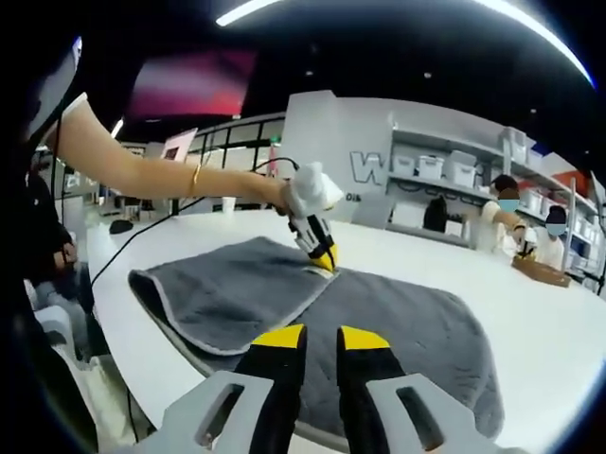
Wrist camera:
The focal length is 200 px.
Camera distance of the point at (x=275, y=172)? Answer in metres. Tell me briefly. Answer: In this image, the depth of the point at (x=275, y=172) is roughly 2.84 m.
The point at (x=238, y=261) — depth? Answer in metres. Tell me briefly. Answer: From the viewpoint of this photo, the point at (x=238, y=261) is 0.35 m away.
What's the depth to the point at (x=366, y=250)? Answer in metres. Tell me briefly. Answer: The point at (x=366, y=250) lies at roughly 0.60 m from the camera.
